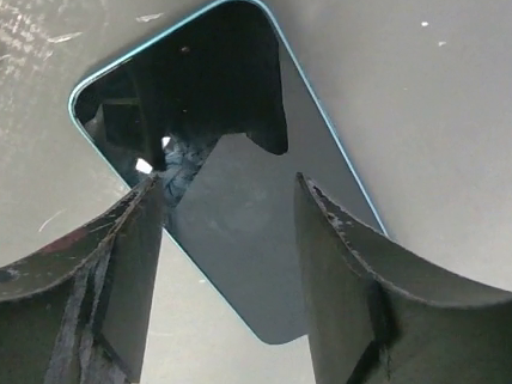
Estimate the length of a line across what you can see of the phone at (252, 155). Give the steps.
Actual span ≈ 7.2 cm
Edges: (167, 229), (317, 100)
Span in pixels = sqrt((317 - 167)^2 + (229 - 100)^2) = 198 px
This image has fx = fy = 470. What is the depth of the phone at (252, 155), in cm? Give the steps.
Depth = focal length * actual span / span in pixels = 470 * 7.2 / 198 = 17.1 cm
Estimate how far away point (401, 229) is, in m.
0.195
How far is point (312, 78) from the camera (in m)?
0.160
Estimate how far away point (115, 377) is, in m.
0.088
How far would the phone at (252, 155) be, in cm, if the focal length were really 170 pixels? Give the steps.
Depth = focal length * actual span / span in pixels = 170 * 7.2 / 198 = 6.2 cm
